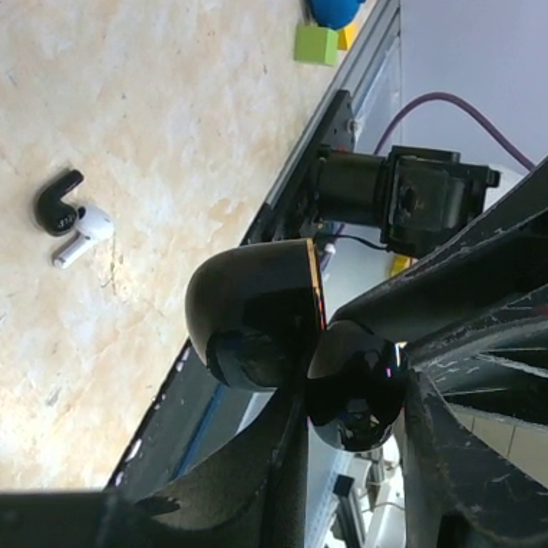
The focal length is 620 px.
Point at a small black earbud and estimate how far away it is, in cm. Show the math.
Pixel: (55, 213)
Edge pixels: (53, 235), (60, 176)
Apparent size = √((60 − 53)² + (235 − 176)²) = 59 px
Real size ≈ 2.6 cm
Distance from the camera = focal length × real size / apparent size = 620 × 2.6 / 59 = 27.3 cm
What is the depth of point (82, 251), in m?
0.274
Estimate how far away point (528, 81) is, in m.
0.758
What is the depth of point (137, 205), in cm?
31.6
